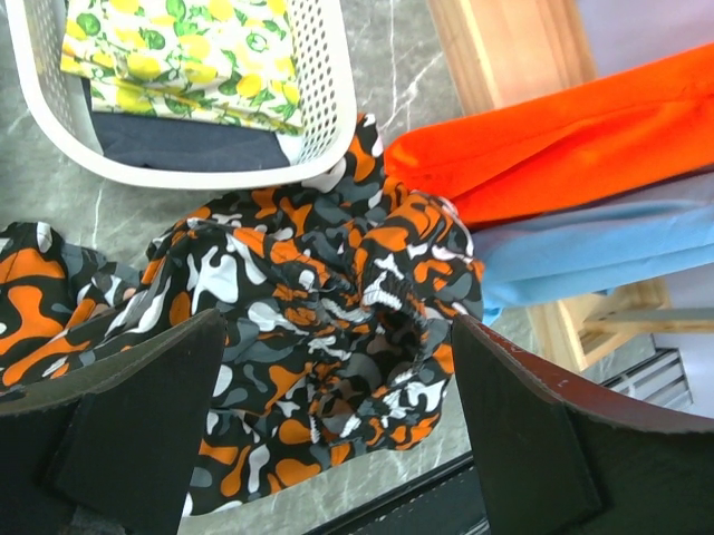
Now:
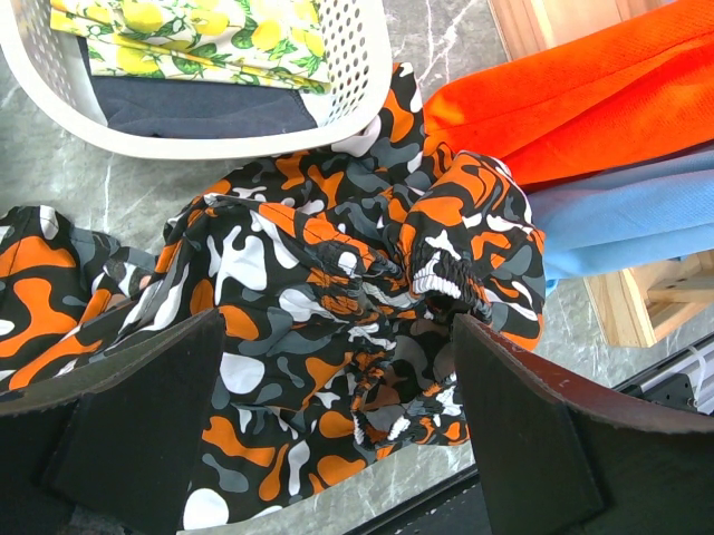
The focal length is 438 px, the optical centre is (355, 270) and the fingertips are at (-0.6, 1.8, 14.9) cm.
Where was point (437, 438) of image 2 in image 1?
[386, 441]
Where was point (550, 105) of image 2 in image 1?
[488, 157]
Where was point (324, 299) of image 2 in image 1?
[287, 311]
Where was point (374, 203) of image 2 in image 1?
[336, 233]
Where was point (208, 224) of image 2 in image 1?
[189, 244]
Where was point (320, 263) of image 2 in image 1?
[284, 280]
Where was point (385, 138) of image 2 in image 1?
[349, 177]
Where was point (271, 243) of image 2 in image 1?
[243, 262]
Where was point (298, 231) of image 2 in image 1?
[266, 252]
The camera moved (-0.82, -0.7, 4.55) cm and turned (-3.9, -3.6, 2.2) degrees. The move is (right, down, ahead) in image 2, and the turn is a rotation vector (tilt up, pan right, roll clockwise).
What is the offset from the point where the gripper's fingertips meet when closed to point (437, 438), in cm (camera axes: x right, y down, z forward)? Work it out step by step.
Match in image 1: (386, 441)
Lens distortion: small
Corrected for the turn = (386, 441) rotated by (3.9, 3.6, -2.2) degrees = (419, 407)
Disparity in y = 407 − 438 = -31 px
Pixels from centre = 407 − 270 = 137 px
Depth = (focal length × move down − pixels from centre × move ahead) ÷ disparity = (438 × (-0.7) − 137 × 4.55) ÷ (-31) = (-306.6 − 623.35) ÷ (-31) = -929.95 ÷ (-31) = 30.0 cm
Right of the camera = (x − centre x) × depth ÷ focal length = (437 − 355) × 30.0 ÷ 438 = 5.6 cm
Down from the camera = (y − centre y) × depth ÷ focal length = (438 − 270) × 30.0 ÷ 438 = 11.5 cm
From the fingertips = (right, down, depth) − fingertips = (5.6, 11.5, 30.0) − (-0.6, 1.8, 14.9) = (6.2, 9.7, 15.1) cm
Would closing now pinch that exact spot? no
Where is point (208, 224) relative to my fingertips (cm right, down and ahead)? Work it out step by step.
Match in image 1: (189, 244)
Lens distortion: small, but the point shifts too little to triangulate reliably
Depth by eye ≈ 24.0 cm
Right of the camera = (x − centre x) × depth ÷ focal length = (208 − 355) × 24.0 ÷ 438 = -8.1 cm
Down from the camera = (y − centre y) × depth ÷ focal length = (224 − 270) × 24.0 ÷ 438 = -2.5 cm
From the fingertips = (right, down, depth) − fingertips = (-8.1, -2.5, 24.0) − (-0.6, 1.8, 14.9) = (-7.5, -4.3, 9.1) cm
Would closing now pinch that exact spot? no
